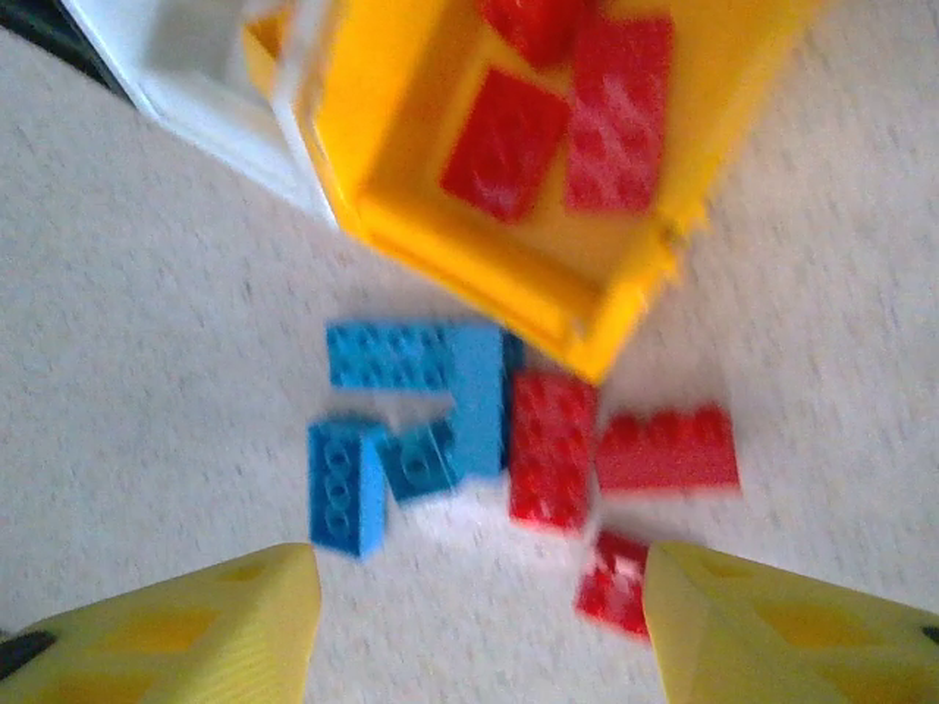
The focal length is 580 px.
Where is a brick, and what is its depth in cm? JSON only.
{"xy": [346, 483], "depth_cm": 26.9}
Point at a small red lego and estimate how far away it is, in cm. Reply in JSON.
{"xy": [552, 404], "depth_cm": 22.4}
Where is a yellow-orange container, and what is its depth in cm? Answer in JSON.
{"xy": [396, 72], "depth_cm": 19.4}
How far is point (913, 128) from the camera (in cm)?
18.1
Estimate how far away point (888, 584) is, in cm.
20.7
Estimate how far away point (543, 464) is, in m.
0.23
